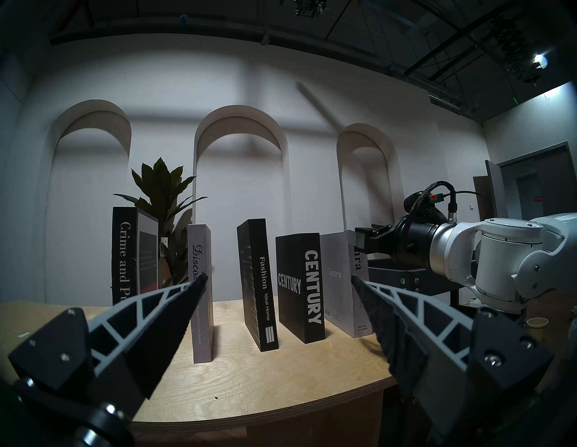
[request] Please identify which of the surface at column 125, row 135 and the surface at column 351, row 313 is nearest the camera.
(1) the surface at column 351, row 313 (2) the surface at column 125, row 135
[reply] 1
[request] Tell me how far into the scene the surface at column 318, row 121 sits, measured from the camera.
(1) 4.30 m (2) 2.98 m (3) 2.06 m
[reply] 3
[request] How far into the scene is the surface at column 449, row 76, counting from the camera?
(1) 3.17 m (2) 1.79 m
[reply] 1
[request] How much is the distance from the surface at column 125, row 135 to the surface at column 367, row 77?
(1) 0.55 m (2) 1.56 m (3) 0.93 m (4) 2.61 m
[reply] 4
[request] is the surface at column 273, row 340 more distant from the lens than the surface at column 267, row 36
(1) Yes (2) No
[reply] 2
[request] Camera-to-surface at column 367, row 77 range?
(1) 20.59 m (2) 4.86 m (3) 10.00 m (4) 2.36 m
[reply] 4
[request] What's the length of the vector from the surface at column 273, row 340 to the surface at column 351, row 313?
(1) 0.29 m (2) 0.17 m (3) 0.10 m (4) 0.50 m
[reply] 2
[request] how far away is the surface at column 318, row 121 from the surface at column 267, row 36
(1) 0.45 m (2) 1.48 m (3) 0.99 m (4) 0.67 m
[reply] 3
